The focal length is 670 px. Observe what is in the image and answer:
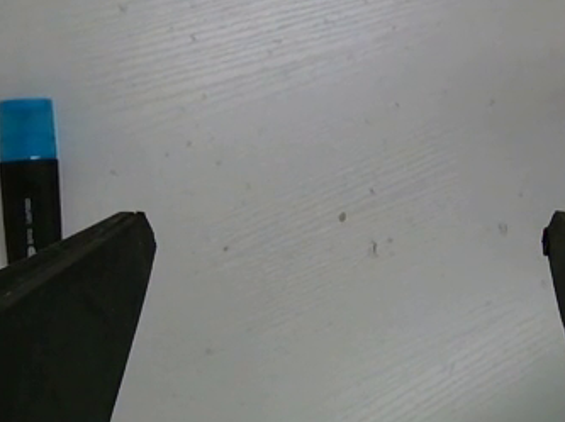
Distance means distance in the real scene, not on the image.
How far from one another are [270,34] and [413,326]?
0.640ft

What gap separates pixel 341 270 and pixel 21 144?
7.25 inches

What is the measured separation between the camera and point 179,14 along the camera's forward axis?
38.5 centimetres

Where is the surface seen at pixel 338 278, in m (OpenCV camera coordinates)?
(0.034, 0.039, 0.393)

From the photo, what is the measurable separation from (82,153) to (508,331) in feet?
0.900

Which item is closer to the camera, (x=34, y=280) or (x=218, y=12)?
(x=34, y=280)

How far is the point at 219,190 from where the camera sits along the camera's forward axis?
384 mm

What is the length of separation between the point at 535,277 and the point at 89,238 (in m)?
0.354

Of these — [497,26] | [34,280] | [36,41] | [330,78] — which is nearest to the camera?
[34,280]

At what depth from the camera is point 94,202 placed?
1.215 feet

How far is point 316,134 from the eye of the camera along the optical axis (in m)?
0.397

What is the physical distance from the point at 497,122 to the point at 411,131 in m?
0.063

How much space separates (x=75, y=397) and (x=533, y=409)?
361 millimetres

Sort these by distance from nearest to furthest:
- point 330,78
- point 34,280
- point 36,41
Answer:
point 34,280, point 36,41, point 330,78

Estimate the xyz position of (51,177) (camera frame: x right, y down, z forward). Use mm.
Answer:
(-116, -18, 356)

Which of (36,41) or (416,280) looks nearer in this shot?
(36,41)

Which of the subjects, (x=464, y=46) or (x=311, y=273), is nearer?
(x=311, y=273)

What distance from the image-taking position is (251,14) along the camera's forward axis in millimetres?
394

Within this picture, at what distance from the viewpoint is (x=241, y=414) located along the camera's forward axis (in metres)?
0.378

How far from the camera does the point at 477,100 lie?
0.419 metres

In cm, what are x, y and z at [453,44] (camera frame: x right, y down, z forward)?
(11.2, -10.9, 41.9)

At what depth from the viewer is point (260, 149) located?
0.390 metres

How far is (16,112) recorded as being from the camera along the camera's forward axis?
13.91 inches
